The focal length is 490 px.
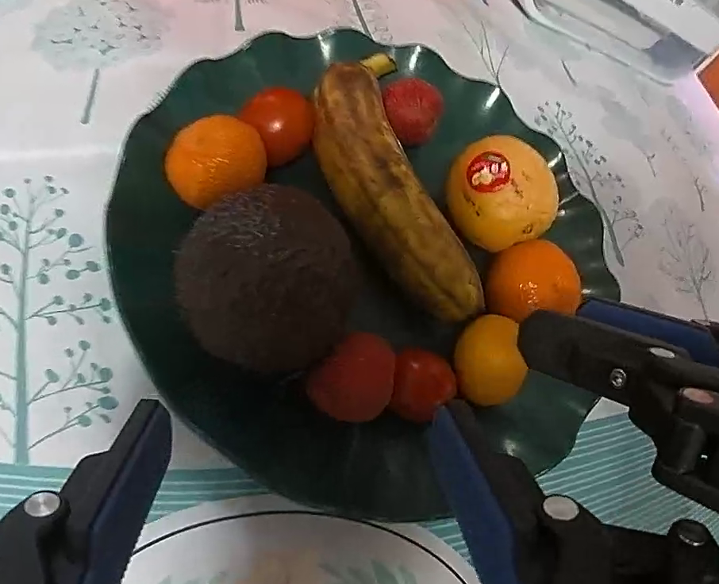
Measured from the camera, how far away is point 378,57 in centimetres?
24.7

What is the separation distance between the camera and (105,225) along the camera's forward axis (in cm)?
16.0

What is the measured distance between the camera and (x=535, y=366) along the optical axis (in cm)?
14.3

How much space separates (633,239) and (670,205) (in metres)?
0.082

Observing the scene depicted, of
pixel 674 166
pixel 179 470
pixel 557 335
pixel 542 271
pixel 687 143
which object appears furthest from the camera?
pixel 687 143

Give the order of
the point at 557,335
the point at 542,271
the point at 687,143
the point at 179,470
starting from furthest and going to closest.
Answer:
the point at 687,143 → the point at 542,271 → the point at 179,470 → the point at 557,335

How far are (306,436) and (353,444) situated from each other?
0.019 meters

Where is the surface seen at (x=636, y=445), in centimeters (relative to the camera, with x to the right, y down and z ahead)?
(15.9, 8.5, 23.4)

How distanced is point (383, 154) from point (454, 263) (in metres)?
0.053

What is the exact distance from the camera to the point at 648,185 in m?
0.330

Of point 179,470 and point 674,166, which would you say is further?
point 674,166

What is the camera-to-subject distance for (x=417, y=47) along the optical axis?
256mm

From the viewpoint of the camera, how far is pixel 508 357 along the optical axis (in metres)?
0.185

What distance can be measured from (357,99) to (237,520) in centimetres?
18.0

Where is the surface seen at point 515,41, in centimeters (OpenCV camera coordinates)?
(13.4, -20.2, 34.9)

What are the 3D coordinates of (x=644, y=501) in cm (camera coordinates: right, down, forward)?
(16.3, 11.6, 22.2)

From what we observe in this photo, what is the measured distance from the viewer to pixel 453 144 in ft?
0.838

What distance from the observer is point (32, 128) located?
0.632ft

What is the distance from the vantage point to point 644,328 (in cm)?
14.6

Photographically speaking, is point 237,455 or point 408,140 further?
point 408,140

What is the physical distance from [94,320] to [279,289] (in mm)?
86

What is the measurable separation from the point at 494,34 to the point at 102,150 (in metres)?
0.305

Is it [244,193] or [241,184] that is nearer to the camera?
[244,193]
